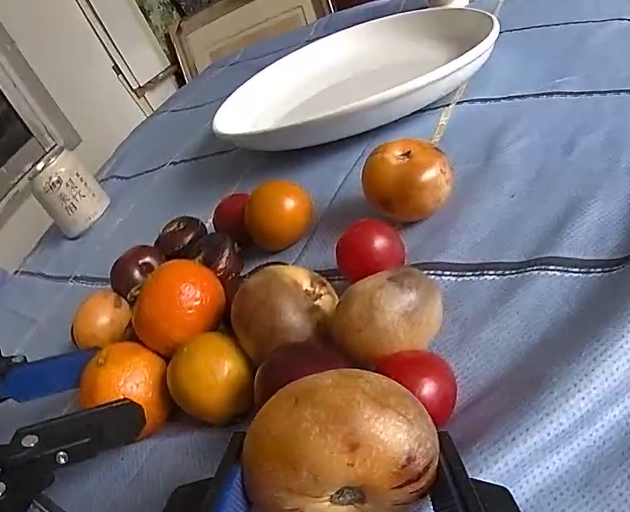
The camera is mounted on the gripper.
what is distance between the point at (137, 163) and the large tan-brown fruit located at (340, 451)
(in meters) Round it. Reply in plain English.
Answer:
The Euclidean distance from the point at (137, 163) to the large tan-brown fruit located at (340, 451) measures 0.56 m.
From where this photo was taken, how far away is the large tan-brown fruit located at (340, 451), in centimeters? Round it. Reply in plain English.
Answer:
The estimated depth of the large tan-brown fruit located at (340, 451) from the camera is 9 cm.
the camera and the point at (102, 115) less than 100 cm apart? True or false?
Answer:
false
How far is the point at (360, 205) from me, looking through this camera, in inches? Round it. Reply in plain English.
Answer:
Measured from the camera, the point at (360, 205) is 11 in away.
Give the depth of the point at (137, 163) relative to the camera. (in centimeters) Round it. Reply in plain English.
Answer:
The estimated depth of the point at (137, 163) from the camera is 58 cm.
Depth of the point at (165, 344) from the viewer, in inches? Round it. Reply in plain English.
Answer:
The camera is separated from the point at (165, 344) by 8 in.
